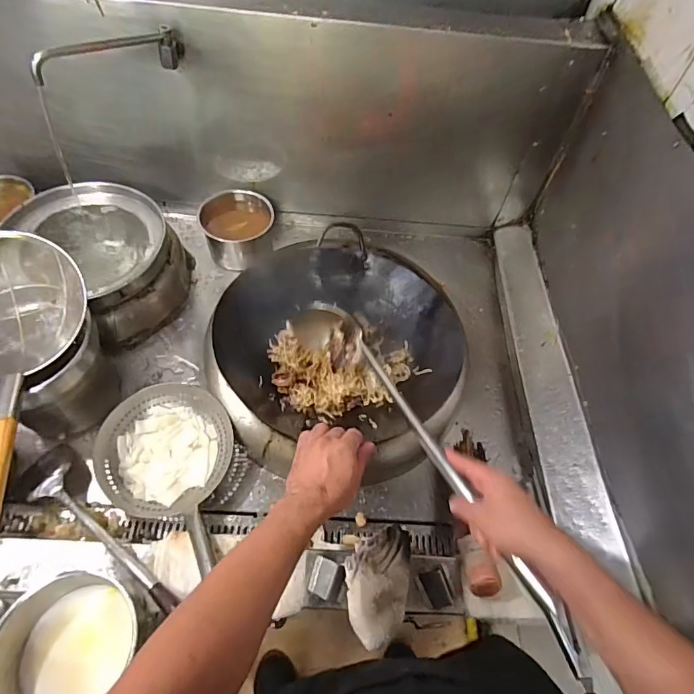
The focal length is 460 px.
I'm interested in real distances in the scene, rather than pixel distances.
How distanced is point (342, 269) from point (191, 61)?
497 millimetres

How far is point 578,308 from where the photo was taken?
0.899m

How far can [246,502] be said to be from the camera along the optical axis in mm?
859

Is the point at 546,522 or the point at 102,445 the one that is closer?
the point at 546,522

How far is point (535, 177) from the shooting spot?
1088 mm

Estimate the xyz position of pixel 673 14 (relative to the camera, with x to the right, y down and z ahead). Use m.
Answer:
(0.502, -0.510, 0.701)

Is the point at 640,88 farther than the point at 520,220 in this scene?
No

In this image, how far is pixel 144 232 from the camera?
998 millimetres

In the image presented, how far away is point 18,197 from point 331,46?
2.661 ft

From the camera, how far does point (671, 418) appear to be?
0.652 meters

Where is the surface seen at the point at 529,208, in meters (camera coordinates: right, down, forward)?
(0.458, -0.349, 1.148)

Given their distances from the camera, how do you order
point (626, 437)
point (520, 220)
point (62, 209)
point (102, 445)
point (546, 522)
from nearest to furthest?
point (546, 522) → point (626, 437) → point (102, 445) → point (62, 209) → point (520, 220)

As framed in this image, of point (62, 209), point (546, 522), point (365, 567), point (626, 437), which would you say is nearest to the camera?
point (546, 522)

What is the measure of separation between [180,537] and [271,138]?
881 mm

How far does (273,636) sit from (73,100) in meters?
1.509

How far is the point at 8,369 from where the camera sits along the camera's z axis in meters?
0.746

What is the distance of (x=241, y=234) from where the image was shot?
1093 mm

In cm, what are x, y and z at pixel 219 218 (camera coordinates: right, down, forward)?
(-30.3, -30.6, 108.7)

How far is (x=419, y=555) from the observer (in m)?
0.763

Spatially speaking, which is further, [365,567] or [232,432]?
[232,432]

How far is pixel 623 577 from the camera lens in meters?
0.719

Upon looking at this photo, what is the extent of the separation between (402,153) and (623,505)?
0.826 metres

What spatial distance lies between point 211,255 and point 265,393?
497 mm
